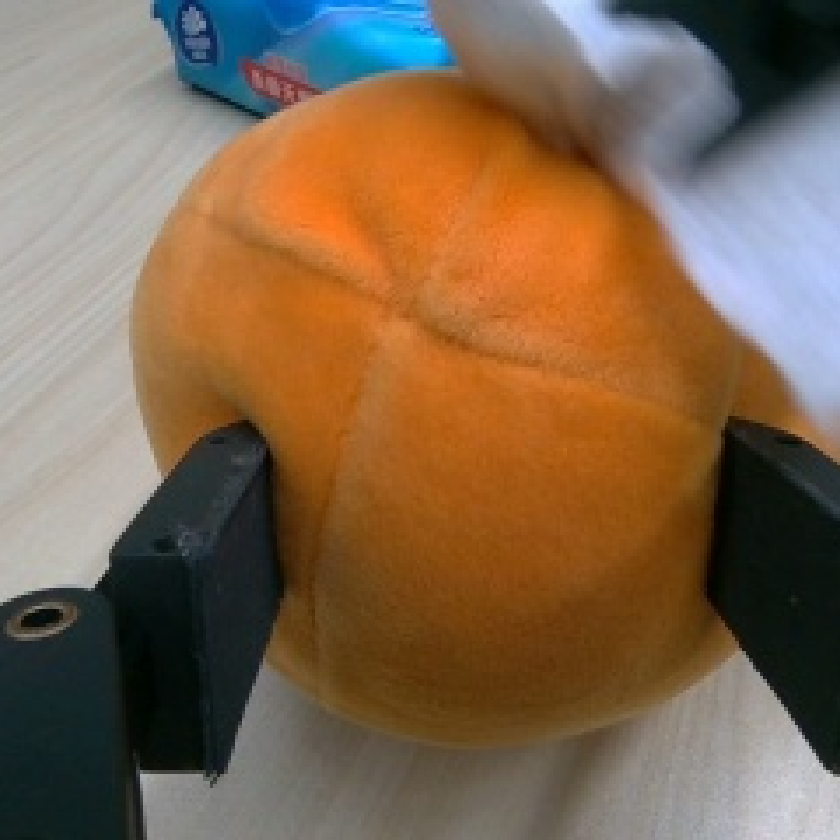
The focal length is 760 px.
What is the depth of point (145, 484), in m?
0.21
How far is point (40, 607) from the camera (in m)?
0.07
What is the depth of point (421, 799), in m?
0.15
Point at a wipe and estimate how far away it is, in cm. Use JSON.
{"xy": [820, 218], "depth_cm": 8.1}
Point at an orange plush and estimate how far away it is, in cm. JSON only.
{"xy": [418, 299], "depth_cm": 8.0}
